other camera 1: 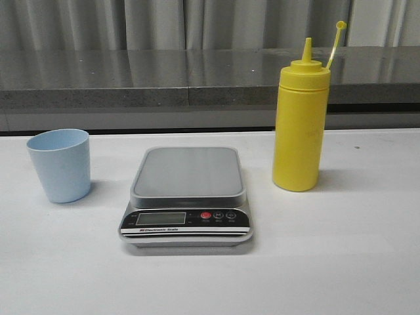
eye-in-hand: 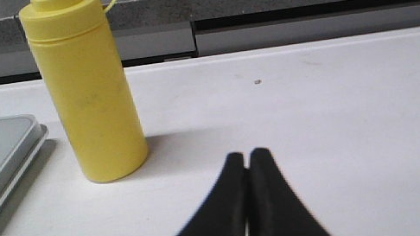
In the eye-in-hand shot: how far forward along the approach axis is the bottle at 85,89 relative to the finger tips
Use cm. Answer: around 20.7 centimeters
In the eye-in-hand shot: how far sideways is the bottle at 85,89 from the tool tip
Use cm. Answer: 13.2 centimeters to the left
